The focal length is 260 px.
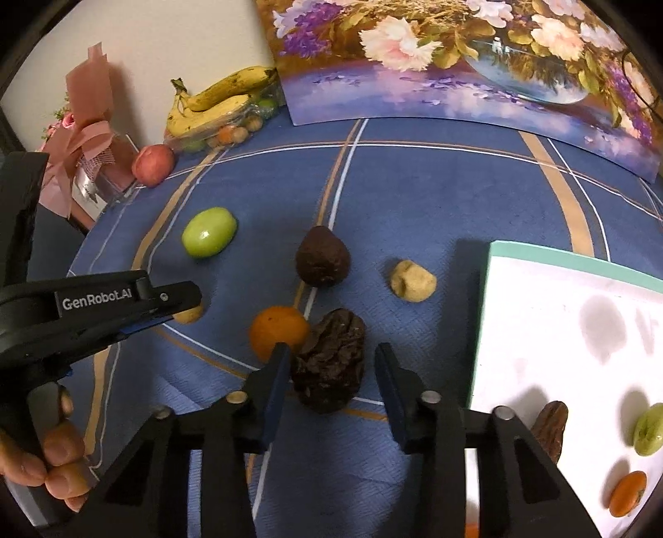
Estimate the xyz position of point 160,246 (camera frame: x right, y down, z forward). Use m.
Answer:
(-0.194, -0.043, 0.243)

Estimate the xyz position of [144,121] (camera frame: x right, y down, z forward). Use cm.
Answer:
(-43.7, -38.4, 38.2)

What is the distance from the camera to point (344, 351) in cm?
12.3

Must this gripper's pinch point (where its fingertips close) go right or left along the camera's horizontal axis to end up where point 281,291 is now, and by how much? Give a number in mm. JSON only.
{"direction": "left", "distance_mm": 35}

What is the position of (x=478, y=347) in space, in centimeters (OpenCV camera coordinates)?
(6.7, 2.9, 9.9)

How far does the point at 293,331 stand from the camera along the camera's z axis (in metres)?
0.134

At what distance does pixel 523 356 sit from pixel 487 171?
0.154m

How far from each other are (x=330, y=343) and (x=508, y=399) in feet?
0.345

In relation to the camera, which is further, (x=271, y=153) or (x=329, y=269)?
(x=271, y=153)

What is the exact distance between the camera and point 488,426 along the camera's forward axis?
0.063 meters

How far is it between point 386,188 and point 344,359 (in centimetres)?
13.9

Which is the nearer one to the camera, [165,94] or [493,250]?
[493,250]

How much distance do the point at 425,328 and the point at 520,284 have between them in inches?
2.79

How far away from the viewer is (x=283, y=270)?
0.595 ft

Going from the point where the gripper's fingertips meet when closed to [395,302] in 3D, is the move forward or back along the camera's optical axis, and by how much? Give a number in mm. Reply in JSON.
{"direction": "forward", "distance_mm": 20}

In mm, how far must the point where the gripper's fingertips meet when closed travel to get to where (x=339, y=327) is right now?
14

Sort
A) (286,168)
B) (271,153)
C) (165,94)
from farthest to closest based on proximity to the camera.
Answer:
(165,94), (271,153), (286,168)

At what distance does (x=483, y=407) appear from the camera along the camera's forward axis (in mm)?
106

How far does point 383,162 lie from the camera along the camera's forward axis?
0.679ft

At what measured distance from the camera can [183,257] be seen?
0.221 m

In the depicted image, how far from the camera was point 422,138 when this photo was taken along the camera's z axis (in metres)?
0.215

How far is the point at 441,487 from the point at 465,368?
94 mm

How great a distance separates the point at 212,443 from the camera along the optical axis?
54mm

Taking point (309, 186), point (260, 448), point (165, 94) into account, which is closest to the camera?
point (260, 448)

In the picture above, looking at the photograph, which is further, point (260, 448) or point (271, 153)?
point (271, 153)

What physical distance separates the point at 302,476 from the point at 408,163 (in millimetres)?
248

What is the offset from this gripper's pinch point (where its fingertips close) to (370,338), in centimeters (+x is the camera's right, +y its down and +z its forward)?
(2.2, -0.5, 1.4)
